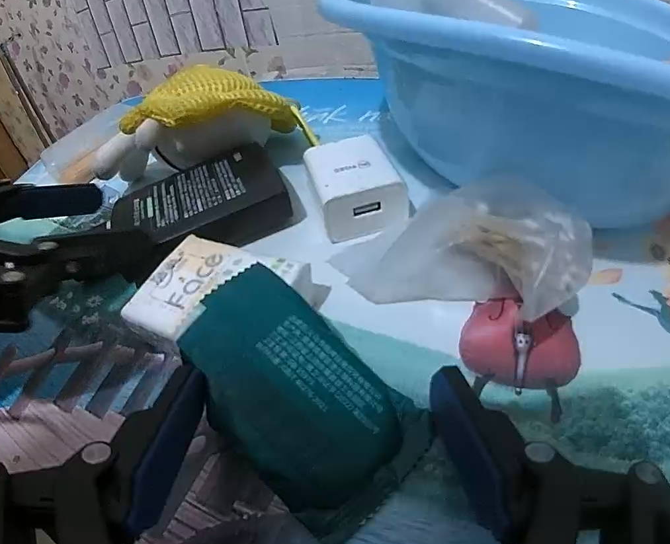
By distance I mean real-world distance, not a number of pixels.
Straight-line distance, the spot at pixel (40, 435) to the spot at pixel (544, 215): 20.7 cm.
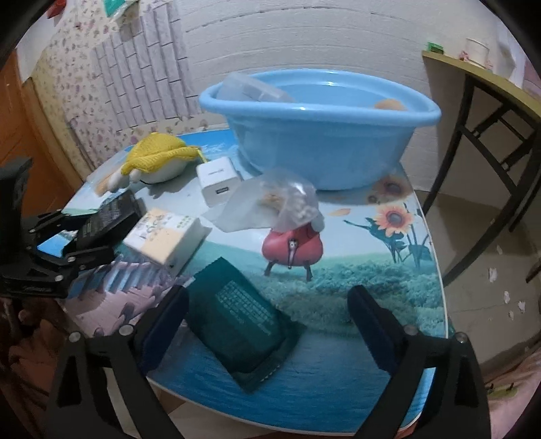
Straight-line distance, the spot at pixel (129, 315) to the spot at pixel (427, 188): 115.0 cm.
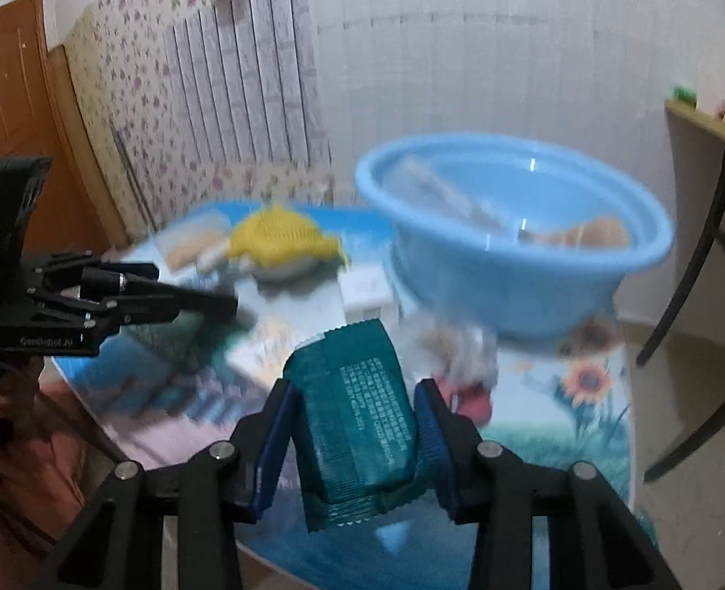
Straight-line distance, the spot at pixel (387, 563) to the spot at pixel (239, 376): 15.2 cm.
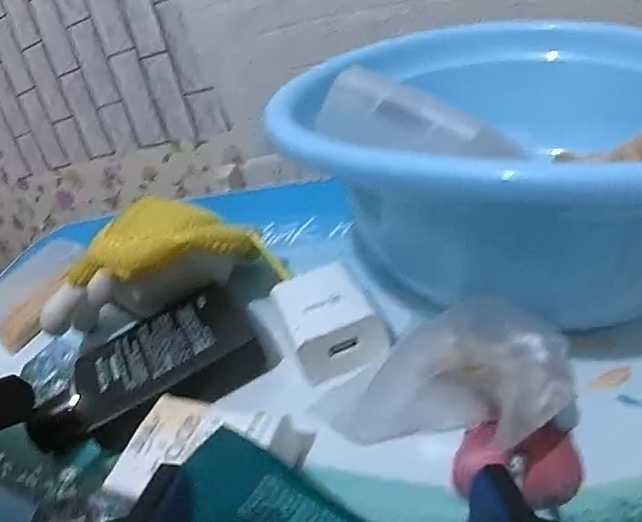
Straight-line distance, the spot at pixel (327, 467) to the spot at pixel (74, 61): 102.2 cm.
